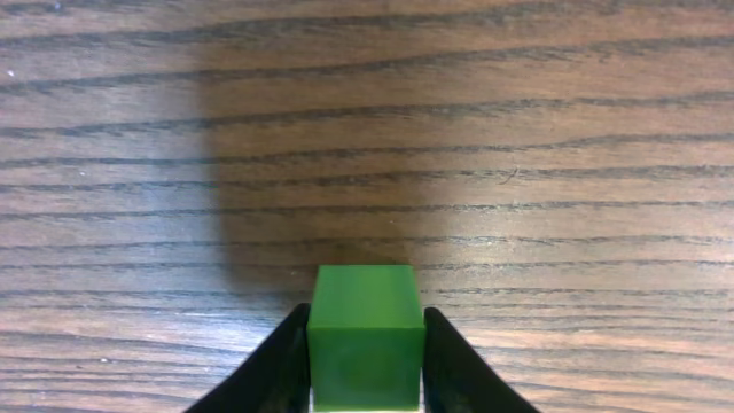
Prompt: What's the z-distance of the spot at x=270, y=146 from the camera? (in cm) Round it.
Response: 10 centimeters

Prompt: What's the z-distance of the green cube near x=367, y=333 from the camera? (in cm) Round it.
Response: 8 centimeters

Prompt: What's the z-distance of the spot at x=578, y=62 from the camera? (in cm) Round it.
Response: 9 centimeters

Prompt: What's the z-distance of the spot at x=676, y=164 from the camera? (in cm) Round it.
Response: 10 centimeters

